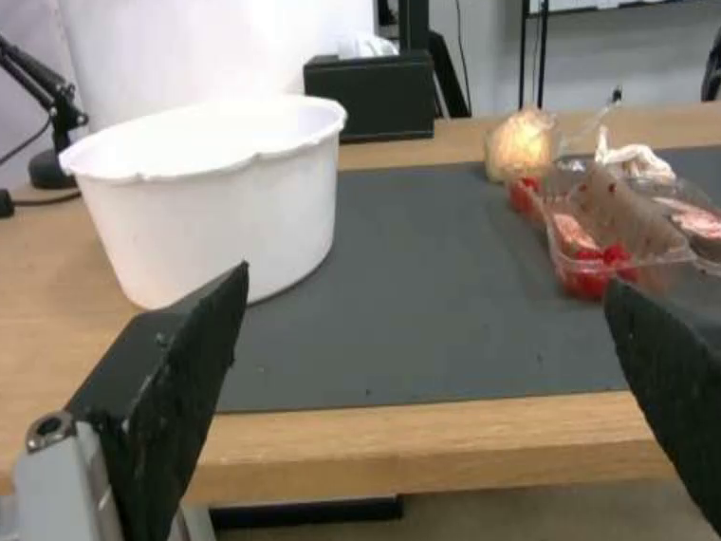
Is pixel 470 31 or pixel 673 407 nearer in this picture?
pixel 673 407

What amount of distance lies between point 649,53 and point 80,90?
315.5 centimetres

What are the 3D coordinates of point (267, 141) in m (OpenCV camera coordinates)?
(-0.099, -0.103, 0.503)

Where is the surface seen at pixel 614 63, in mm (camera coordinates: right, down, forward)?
(1620, -993, 2866)

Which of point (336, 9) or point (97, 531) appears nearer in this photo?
point (97, 531)

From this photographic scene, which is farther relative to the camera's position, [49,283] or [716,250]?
[49,283]

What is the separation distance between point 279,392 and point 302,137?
245 millimetres

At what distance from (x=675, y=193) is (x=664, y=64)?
3039mm

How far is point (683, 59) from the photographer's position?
282.7 cm

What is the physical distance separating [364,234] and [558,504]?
3.261ft

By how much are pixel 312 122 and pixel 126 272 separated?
0.657 ft

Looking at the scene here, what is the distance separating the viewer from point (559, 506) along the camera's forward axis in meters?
1.153

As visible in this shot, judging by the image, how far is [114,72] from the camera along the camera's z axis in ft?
2.829

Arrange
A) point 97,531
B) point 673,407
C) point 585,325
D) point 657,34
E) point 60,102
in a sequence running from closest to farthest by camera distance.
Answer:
point 97,531 < point 673,407 < point 585,325 < point 60,102 < point 657,34

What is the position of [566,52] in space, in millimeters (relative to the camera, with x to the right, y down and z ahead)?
(1305, -1033, 2864)

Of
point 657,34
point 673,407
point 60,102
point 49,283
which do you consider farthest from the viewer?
point 657,34

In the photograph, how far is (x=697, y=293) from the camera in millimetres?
323

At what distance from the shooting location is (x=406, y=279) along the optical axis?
38.2cm

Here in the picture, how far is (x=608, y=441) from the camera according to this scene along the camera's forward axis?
9.24 inches

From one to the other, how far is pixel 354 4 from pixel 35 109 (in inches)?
22.88

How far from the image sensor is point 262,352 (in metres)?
0.320

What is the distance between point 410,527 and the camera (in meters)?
1.160

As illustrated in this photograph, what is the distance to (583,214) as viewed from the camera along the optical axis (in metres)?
0.422
